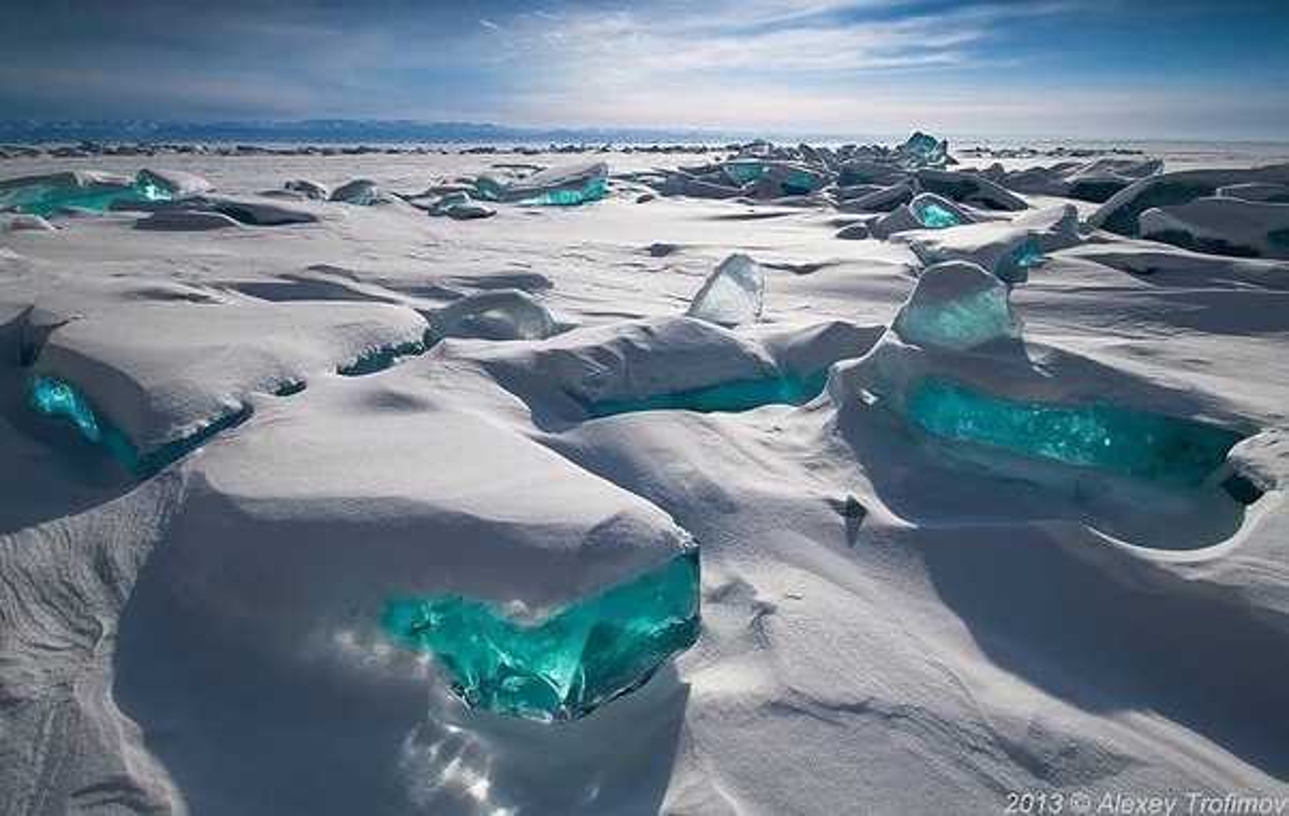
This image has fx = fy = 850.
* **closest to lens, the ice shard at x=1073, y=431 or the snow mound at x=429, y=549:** the snow mound
